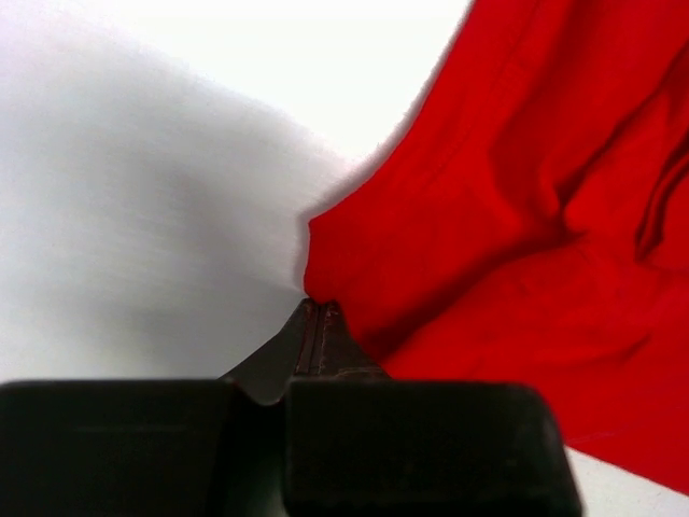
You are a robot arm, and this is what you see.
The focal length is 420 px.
From the lens, the spot at [123, 276] is about 13.6 cm away.
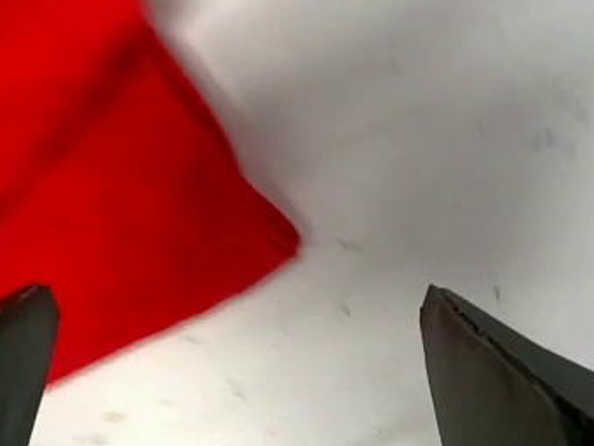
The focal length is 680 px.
From the lens, the spot at [244, 359] is about 24.7 cm away.
